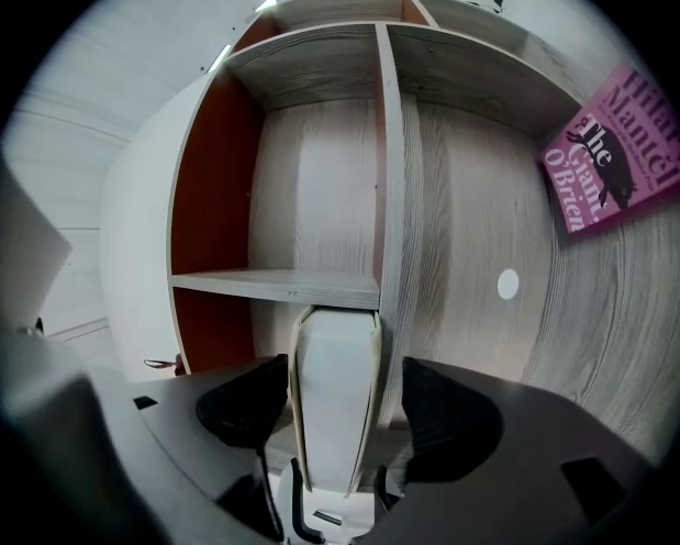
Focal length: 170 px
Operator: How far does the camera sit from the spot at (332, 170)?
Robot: 0.221 m
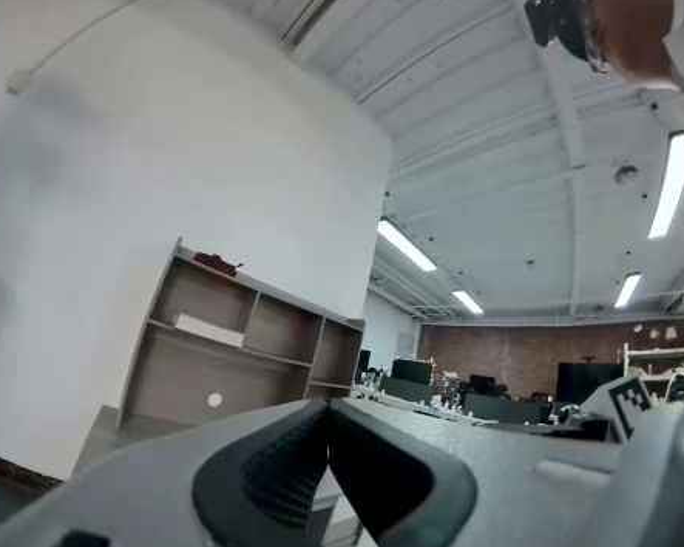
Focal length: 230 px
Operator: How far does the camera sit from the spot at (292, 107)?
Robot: 1.160 m
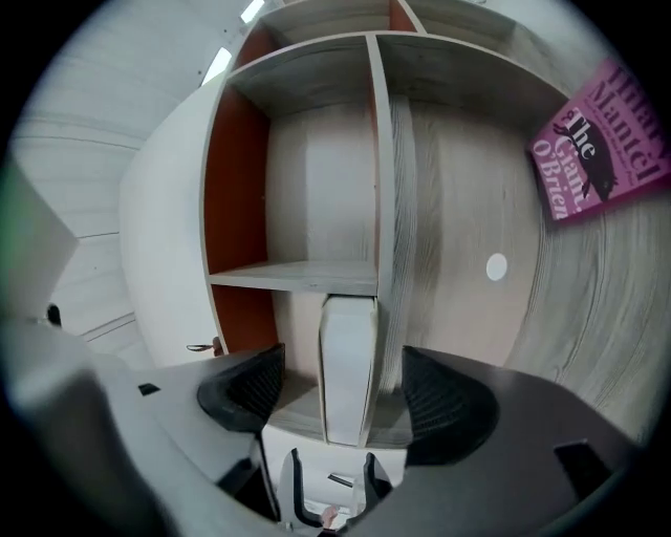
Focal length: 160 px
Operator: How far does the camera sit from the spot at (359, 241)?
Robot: 0.253 m
